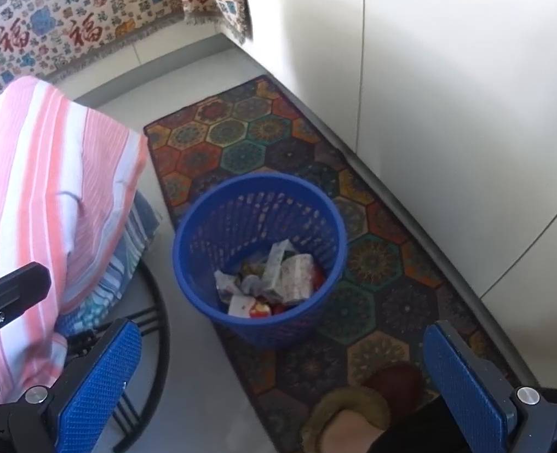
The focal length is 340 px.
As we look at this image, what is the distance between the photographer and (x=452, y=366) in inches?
3.22

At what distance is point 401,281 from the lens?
2.206 feet

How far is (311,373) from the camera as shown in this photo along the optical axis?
1.948 ft

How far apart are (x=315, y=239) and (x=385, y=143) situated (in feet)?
0.751

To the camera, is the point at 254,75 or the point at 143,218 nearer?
the point at 143,218

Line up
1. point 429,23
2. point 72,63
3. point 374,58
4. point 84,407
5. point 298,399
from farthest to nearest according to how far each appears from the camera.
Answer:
point 72,63, point 298,399, point 374,58, point 429,23, point 84,407

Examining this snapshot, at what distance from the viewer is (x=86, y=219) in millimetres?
322

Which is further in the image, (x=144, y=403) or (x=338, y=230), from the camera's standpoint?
(x=144, y=403)

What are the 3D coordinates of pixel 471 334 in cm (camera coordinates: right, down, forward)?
(39.4, 22.1, 58.4)

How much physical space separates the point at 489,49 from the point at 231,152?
0.749 metres

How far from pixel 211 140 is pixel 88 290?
0.708 meters

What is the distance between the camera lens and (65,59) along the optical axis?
3.081 ft

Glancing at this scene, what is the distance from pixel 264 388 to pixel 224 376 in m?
0.085

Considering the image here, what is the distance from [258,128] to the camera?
98.7 centimetres

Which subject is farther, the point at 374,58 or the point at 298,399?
the point at 298,399

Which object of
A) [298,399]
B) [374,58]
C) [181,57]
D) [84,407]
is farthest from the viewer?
[181,57]

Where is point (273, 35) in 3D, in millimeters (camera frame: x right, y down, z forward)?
(-13, -518, 813)

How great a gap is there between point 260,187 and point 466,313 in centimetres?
49.0

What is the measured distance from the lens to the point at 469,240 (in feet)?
1.648

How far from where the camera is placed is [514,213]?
0.382 metres

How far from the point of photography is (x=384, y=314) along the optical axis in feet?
2.094

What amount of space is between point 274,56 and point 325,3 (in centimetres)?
37.8

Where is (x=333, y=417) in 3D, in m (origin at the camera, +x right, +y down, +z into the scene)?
(0.085, 0.294, 0.457)
